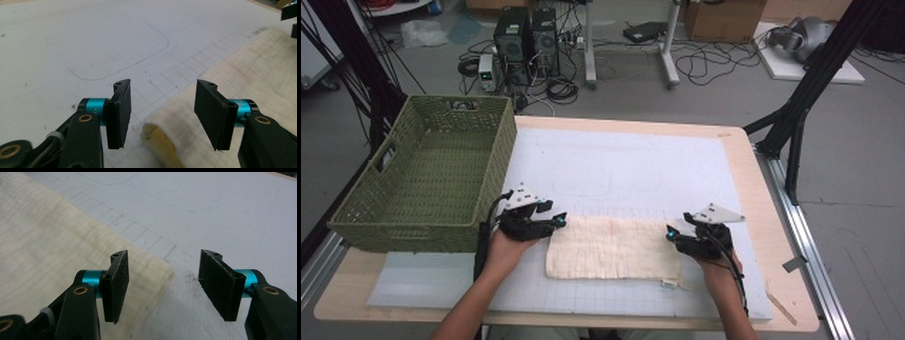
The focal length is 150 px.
For the log: distance between pixel [137, 65] and the towel at [252, 87]?
a: 24 mm
b: 78 mm
c: 43 mm
d: 142 mm
=> d
Which one's nearer, the towel at [252, 87] or pixel [137, 126]?
a: pixel [137, 126]
b: the towel at [252, 87]
=> a
What distance separates pixel [120, 48] from the camera?
a: 410 mm
b: 817 mm
c: 1627 mm
d: 206 mm
=> d
Could you estimate how far pixel [105, 91] is from the camera?
a: 158 mm
b: 245 mm
=> a
Which has the larger depth value, pixel [137, 65] or pixel [151, 145]?
a: pixel [151, 145]
b: pixel [137, 65]
=> b
How far away does pixel [279, 92] sit from the point where this was shot?
a: 185 mm
b: 116 mm
=> a
How far from the camera would you say pixel [76, 54] is?
a: 25 mm
b: 188 mm
c: 96 mm
d: 49 mm
=> b
